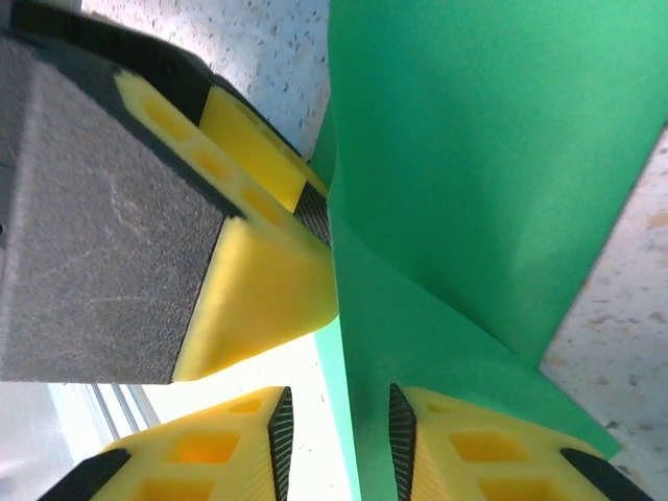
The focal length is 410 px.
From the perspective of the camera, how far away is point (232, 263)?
66mm

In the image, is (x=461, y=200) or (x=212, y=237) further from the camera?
(x=461, y=200)

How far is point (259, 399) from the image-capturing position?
3.23 inches

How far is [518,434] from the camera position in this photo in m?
0.067

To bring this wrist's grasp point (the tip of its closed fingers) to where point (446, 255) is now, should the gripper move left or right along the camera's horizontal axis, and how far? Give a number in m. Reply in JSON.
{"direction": "right", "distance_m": 0.029}

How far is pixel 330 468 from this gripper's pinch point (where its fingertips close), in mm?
65

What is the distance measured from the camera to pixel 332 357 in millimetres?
142

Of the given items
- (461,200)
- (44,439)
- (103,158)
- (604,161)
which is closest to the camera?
(103,158)

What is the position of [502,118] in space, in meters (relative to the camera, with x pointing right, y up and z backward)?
(0.042, 0.034, -0.102)

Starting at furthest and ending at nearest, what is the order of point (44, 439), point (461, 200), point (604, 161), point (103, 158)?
point (44, 439) > point (461, 200) > point (604, 161) > point (103, 158)

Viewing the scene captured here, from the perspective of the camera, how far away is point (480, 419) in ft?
0.238

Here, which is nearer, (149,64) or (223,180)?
(223,180)

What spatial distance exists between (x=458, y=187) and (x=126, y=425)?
266mm

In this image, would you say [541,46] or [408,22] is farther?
[408,22]

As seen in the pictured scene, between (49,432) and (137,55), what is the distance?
0.415 meters

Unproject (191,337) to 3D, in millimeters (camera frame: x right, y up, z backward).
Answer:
(-25, -14, -71)

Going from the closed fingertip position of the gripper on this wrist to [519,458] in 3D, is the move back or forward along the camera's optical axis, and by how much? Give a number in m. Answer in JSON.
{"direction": "back", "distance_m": 0.032}

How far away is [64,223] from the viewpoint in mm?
64

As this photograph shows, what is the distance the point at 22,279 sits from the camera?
0.067 m

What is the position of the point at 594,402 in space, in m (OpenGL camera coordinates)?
(0.057, -0.033, -0.089)

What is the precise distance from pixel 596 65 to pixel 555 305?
0.176ft

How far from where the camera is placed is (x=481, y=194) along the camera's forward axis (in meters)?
0.105

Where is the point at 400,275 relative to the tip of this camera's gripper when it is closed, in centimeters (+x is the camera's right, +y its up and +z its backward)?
(1.8, 2.9, -2.7)

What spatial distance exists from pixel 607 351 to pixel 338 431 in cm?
8.8

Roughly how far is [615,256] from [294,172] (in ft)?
0.287

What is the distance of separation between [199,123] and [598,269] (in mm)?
113

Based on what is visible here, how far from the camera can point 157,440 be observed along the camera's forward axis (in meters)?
0.066
